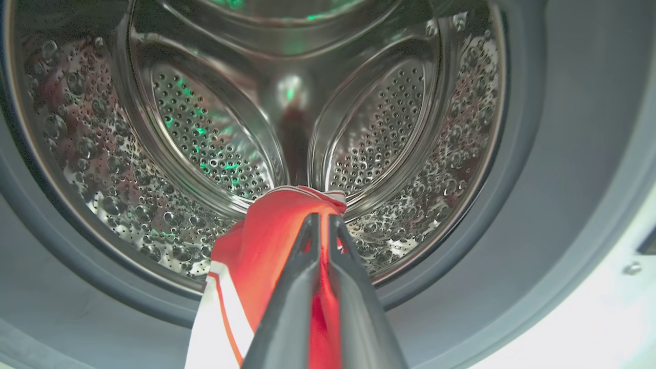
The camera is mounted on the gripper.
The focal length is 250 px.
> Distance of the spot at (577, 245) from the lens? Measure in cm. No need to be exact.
Somewhere near 12 centimetres.
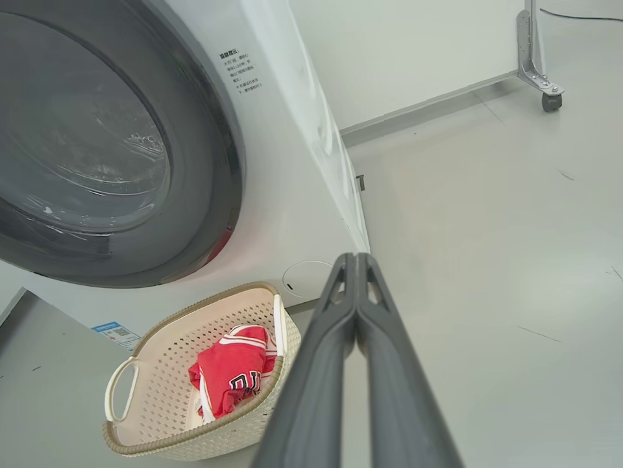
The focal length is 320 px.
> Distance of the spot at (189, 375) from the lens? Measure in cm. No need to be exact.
Somewhere near 60 centimetres.
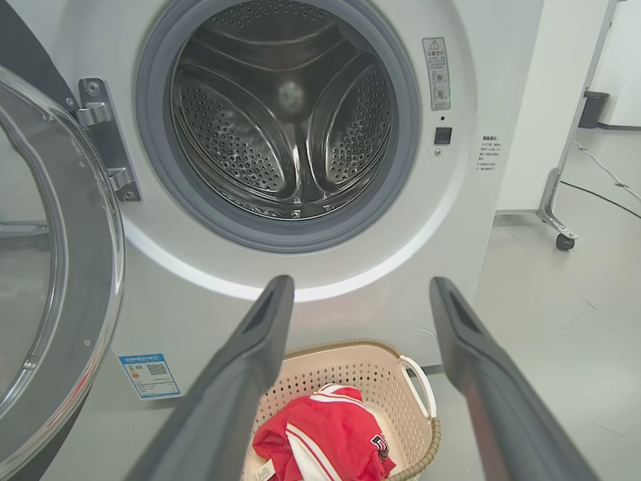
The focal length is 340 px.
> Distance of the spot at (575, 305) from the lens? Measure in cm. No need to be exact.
Somewhere near 80 centimetres.
